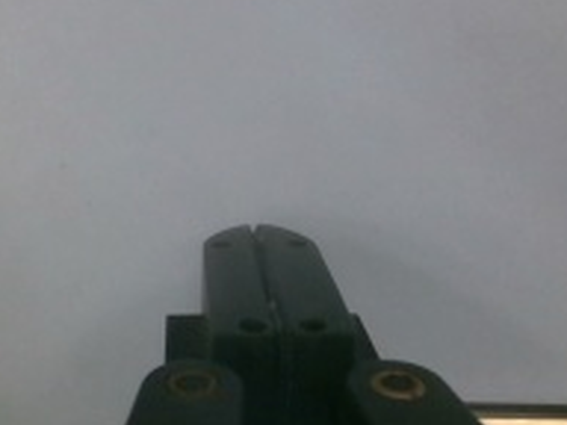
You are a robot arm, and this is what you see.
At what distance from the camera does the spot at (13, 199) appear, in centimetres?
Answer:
11.9cm.
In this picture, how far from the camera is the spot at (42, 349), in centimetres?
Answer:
11.0cm.
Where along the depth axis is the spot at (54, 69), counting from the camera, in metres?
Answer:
0.128m.
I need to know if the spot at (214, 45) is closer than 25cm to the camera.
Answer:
Yes.
